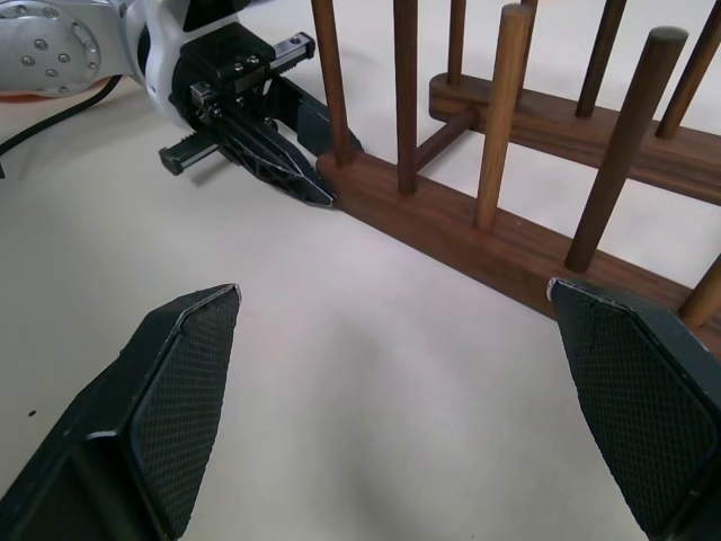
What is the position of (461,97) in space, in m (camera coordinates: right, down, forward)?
(0.061, -0.097, 0.249)

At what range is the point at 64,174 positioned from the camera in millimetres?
268

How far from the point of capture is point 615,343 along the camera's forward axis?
0.08 meters

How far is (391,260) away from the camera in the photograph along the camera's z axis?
0.19m

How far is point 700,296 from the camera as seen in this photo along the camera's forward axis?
134 millimetres

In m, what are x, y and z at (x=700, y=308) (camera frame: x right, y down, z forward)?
(0.107, 0.012, 0.135)

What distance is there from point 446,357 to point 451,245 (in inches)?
1.84

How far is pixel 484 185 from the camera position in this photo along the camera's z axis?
0.518 ft

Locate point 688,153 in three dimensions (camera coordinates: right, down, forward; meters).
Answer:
(0.153, -0.053, 0.201)

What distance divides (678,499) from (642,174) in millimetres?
189

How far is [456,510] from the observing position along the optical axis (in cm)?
12.5

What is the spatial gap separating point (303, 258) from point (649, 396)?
149 millimetres

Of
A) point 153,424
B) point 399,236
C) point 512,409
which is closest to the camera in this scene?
point 153,424

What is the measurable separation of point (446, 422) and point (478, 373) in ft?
0.07

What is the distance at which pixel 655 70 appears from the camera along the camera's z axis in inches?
4.10

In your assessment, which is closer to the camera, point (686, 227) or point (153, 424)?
point (153, 424)

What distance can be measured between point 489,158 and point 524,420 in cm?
8.6

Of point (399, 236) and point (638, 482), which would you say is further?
point (399, 236)

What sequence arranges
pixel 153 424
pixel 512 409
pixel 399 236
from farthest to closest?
1. pixel 399 236
2. pixel 512 409
3. pixel 153 424

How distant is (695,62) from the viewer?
0.18 m

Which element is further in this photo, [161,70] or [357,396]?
[161,70]

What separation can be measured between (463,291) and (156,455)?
135 millimetres

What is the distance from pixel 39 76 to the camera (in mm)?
245
